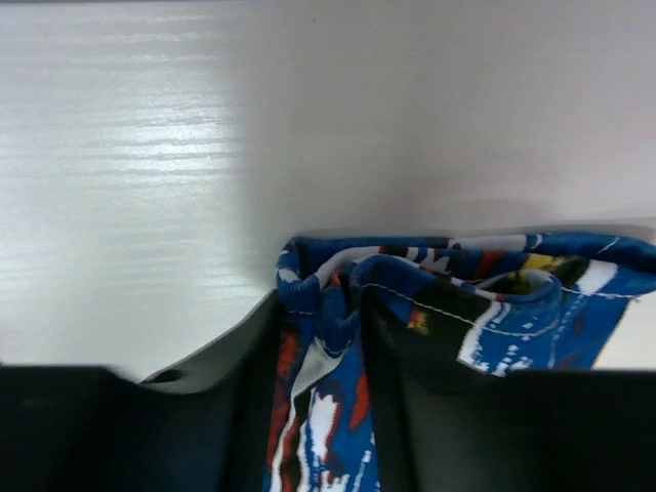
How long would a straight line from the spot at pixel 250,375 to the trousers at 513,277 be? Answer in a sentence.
The actual distance between the spot at pixel 250,375 and the trousers at 513,277 is close to 109 mm.
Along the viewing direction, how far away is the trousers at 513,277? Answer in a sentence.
Seen from the camera, the trousers at 513,277 lie at a depth of 144 mm.
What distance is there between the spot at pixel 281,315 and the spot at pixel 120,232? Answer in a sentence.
The segment joining the spot at pixel 281,315 and the spot at pixel 120,232 has a length of 63 mm.
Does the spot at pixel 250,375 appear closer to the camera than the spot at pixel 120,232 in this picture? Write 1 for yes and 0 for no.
1
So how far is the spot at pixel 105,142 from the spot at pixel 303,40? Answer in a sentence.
From the spot at pixel 105,142 to the spot at pixel 303,40 it is 65 mm.
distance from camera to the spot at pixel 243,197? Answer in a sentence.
The range from the camera to the spot at pixel 243,197 is 129 mm.
